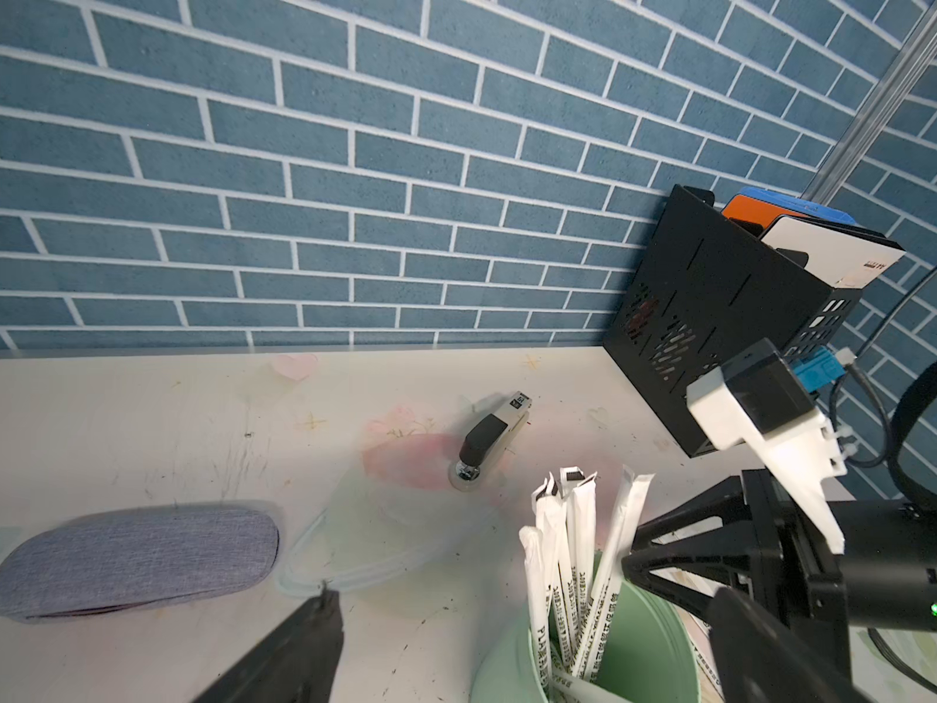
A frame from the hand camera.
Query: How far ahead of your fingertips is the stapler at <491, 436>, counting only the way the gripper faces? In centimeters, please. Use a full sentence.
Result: Along where the gripper points, the separation between its tips and the stapler at <491, 436> is 29.1 centimeters.
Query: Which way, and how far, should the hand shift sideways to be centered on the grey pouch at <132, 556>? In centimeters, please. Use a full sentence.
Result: Centering the tool tip on the grey pouch at <132, 556> calls for a sideways translation of 29.0 centimeters left.
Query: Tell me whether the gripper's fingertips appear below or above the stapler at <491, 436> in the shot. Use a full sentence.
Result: The gripper's fingertips appear below the stapler at <491, 436> in the shot.
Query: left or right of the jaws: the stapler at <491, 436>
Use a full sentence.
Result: Relative to the end effector, the stapler at <491, 436> falls on the left.
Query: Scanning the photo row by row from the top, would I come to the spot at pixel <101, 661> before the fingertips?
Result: No.
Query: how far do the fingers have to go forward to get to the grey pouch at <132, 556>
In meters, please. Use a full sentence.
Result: Looking down the gripper's axis, the fingertips are behind the grey pouch at <132, 556> by 0.141 meters.
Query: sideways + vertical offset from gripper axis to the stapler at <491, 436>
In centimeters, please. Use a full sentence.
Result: The sideways and vertical offset from the gripper's axis to the stapler at <491, 436> is 3.5 centimeters left and 15.9 centimeters down.
